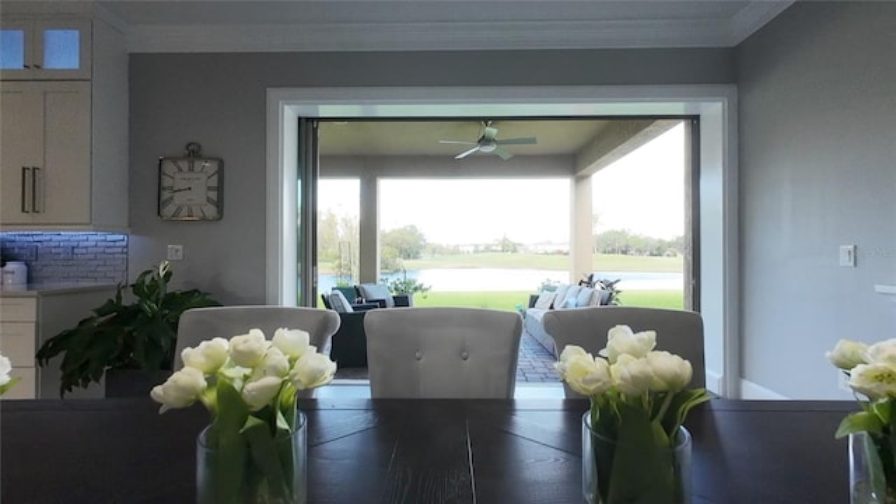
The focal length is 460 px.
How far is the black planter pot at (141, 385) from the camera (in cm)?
247.9
